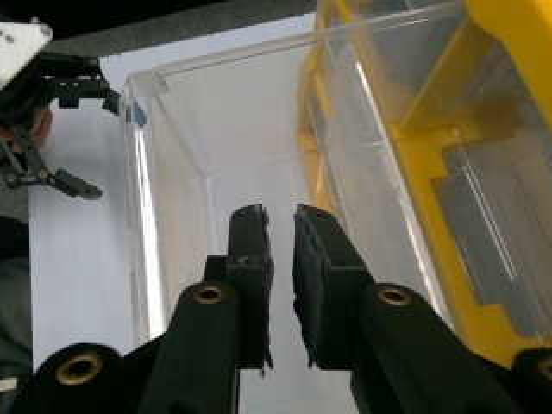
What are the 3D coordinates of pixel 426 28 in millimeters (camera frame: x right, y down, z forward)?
(55, -65, 142)

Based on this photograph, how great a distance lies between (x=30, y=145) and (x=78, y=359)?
0.968 feet

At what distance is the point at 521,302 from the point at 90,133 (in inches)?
17.54

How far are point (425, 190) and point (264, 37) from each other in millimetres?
384

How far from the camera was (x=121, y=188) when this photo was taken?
415 mm

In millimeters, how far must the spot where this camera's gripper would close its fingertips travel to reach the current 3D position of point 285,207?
300

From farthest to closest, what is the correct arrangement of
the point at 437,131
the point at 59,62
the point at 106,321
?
the point at 106,321, the point at 59,62, the point at 437,131

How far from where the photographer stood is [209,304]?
0.219 feet

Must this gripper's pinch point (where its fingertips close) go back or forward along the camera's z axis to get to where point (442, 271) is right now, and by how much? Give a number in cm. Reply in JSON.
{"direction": "forward", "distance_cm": 6.8}

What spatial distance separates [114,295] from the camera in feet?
1.230

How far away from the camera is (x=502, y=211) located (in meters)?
0.181

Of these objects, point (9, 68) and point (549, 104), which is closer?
point (549, 104)

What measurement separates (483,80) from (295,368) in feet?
0.948

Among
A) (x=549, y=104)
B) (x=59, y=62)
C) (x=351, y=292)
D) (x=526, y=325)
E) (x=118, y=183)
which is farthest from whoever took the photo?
(x=118, y=183)

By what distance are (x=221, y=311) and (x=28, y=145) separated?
298 mm

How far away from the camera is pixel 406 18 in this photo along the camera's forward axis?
5.42 inches

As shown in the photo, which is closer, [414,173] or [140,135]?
[140,135]

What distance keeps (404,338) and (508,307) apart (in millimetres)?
141

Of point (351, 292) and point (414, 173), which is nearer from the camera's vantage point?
point (351, 292)

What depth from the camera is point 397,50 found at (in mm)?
149

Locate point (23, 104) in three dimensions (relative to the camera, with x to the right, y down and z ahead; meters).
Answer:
(-0.203, -0.083, 0.281)

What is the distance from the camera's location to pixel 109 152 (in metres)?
0.430

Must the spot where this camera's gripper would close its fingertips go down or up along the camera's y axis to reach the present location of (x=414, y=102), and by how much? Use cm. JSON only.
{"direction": "up", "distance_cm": 5.6}

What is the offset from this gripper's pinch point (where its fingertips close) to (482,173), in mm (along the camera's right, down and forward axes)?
(100, -25, 77)

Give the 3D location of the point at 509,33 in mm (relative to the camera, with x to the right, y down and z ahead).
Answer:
(65, -49, 112)

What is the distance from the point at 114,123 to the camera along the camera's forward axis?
443 millimetres

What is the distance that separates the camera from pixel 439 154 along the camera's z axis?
7.74 inches
